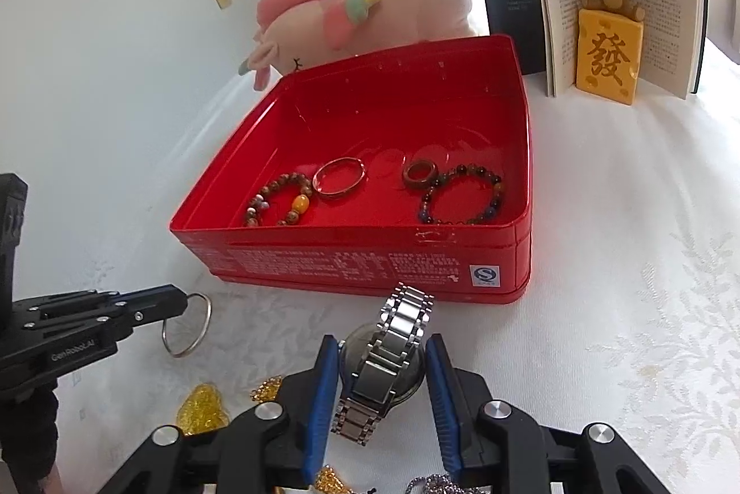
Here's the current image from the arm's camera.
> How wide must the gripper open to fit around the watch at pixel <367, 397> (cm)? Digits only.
1.6
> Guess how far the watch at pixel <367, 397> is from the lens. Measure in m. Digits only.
0.110
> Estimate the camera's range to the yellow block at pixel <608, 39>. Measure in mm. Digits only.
228
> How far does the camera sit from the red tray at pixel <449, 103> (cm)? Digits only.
32.5
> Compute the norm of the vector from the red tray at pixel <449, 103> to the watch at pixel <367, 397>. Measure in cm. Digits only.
30.2
